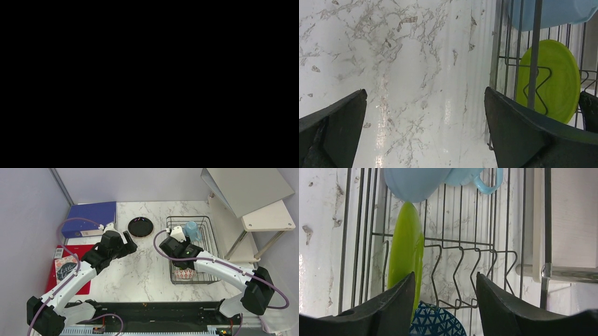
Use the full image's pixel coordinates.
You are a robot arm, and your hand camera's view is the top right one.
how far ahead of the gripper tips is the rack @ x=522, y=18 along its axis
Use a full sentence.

The approach-axis offset between the TCP and the rack @ x=522, y=18 is 21.4 cm.

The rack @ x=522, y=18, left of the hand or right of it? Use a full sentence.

Horizontally, the rack @ x=522, y=18 is offset from the gripper to the right.

